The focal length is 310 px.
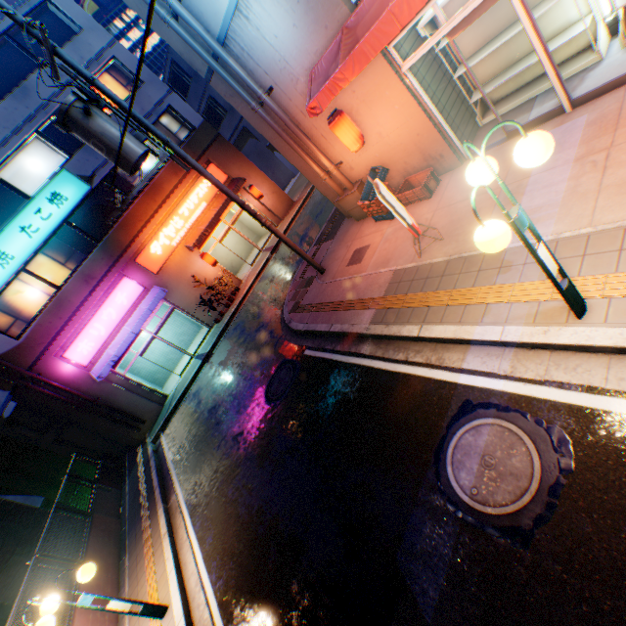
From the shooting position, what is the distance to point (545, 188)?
504 centimetres

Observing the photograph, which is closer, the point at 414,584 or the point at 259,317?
the point at 414,584

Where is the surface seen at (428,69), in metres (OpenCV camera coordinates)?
(2.53, -5.30, 6.83)

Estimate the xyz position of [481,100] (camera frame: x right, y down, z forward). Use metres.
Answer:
(4.13, -5.20, 7.66)

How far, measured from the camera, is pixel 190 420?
1259cm

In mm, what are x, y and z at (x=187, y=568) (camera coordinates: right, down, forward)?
(-2808, 5714, 6992)

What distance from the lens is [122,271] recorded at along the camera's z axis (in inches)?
618

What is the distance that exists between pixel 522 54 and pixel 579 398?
729 centimetres

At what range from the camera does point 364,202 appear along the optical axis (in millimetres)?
8703

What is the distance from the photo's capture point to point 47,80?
557 inches

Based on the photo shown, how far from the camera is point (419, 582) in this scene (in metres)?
3.51

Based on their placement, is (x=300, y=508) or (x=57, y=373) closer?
(x=300, y=508)

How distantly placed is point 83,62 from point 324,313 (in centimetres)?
1756

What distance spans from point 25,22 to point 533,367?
36.7 ft

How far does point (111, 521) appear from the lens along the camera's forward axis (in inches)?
430

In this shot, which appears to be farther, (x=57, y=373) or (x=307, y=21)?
(x=57, y=373)

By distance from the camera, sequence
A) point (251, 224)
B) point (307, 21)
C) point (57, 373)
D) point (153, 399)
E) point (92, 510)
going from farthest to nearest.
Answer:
point (251, 224) → point (153, 399) → point (57, 373) → point (92, 510) → point (307, 21)

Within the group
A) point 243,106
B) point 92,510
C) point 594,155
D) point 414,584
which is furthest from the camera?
point 92,510

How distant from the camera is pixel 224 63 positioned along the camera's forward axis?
7.48 metres

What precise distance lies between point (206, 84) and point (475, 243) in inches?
1045

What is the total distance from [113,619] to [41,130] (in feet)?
61.5

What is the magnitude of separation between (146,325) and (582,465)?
1744 centimetres

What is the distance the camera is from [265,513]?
20.0ft
